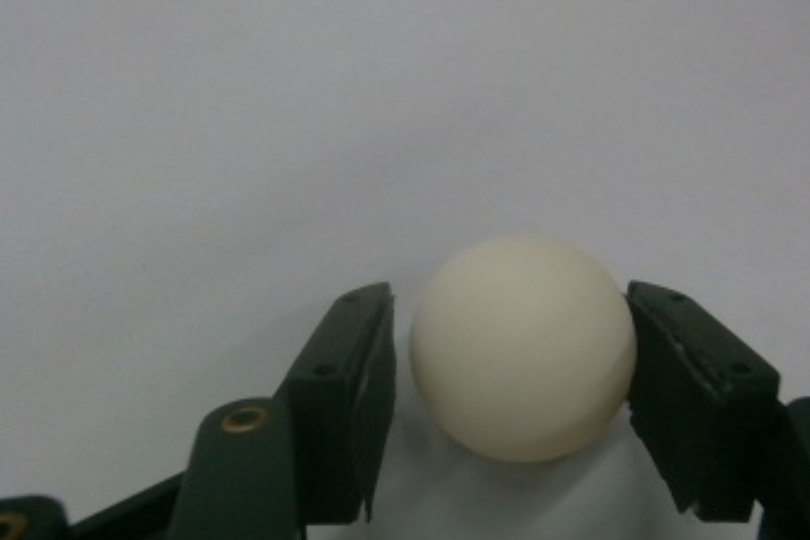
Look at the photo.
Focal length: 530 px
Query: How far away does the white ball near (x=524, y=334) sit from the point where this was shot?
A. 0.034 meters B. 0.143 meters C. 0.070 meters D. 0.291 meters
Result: C
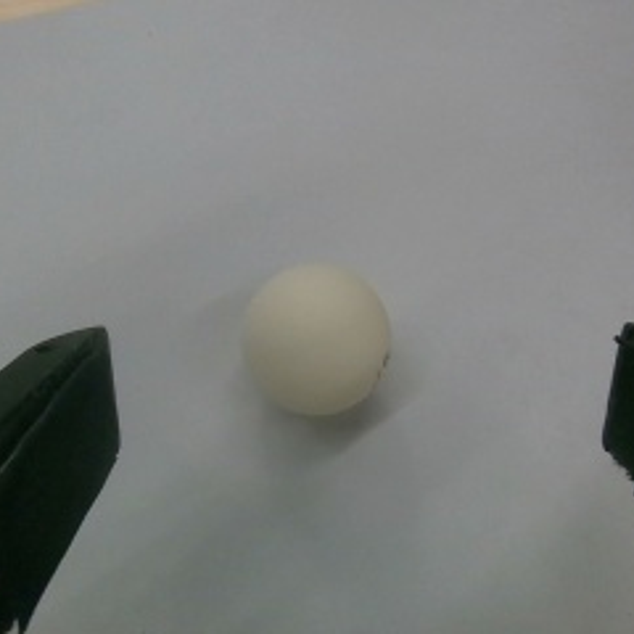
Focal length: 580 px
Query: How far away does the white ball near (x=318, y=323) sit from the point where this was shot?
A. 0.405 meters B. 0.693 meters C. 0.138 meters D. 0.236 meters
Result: C
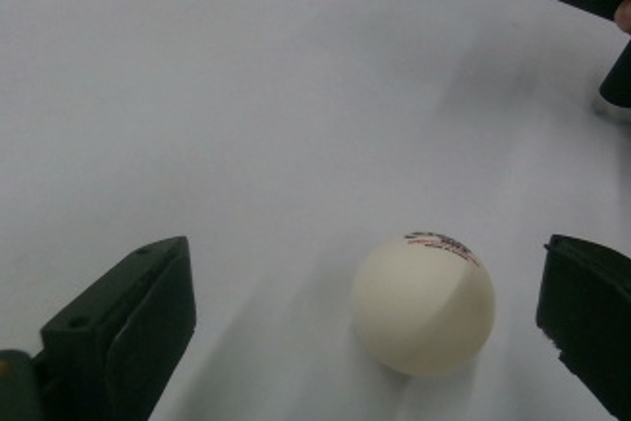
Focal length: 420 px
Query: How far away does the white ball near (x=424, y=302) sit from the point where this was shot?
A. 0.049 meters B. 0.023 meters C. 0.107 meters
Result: C
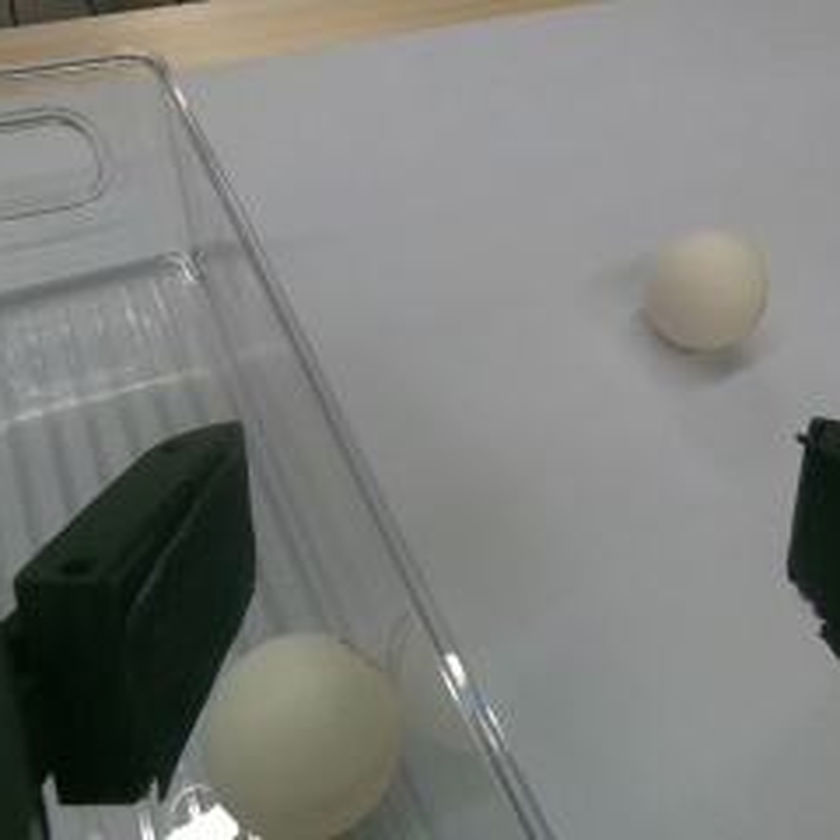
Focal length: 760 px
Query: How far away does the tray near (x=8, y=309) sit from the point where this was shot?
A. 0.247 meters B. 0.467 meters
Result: A
